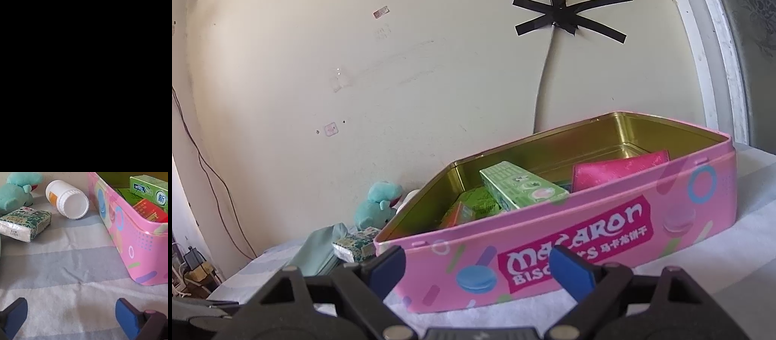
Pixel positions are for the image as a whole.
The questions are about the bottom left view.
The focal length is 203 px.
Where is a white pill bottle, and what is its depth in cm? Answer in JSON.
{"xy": [68, 199], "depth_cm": 30.7}
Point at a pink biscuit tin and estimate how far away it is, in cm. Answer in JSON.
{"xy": [162, 248], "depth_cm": 17.0}
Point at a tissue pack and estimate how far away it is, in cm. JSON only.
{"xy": [24, 224], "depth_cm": 26.5}
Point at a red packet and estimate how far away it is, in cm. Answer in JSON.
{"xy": [152, 212], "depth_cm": 23.8}
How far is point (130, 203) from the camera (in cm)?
30.3
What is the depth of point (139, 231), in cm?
17.4
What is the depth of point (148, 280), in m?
0.194
